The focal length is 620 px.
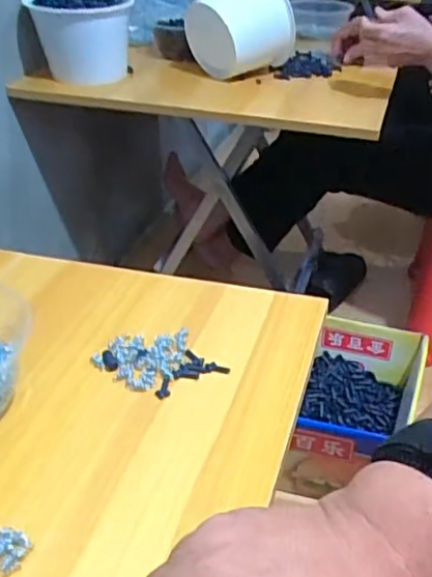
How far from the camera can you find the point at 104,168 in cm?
141.8

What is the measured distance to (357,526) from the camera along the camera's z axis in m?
0.229

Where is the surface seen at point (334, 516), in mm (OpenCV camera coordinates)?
(47, 91, 237)

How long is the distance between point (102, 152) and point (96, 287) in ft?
2.882

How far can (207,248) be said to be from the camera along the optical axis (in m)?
1.457

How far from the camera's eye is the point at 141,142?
1388 millimetres

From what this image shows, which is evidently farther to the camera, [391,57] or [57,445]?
[391,57]

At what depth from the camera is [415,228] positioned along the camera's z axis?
158.8cm

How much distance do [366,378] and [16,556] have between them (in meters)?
0.794

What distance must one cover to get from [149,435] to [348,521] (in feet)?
0.695

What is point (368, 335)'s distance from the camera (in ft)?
3.410

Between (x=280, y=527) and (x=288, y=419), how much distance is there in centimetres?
18.7

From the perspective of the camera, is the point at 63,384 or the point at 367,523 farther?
the point at 63,384

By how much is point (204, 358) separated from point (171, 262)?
90.7 centimetres

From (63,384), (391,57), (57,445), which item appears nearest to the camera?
(57,445)

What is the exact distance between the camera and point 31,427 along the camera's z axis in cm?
42.9

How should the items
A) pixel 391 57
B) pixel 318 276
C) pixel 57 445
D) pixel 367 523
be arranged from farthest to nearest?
pixel 318 276 > pixel 391 57 > pixel 57 445 > pixel 367 523

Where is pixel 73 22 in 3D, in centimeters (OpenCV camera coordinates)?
(-20.5, -38.7, 96.6)

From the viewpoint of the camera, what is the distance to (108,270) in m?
0.594

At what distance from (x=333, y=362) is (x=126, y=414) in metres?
0.680

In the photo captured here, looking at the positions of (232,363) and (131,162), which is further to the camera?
(131,162)

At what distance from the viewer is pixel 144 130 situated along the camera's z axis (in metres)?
1.361

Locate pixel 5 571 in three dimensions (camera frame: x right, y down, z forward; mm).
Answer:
(-114, 155, 341)
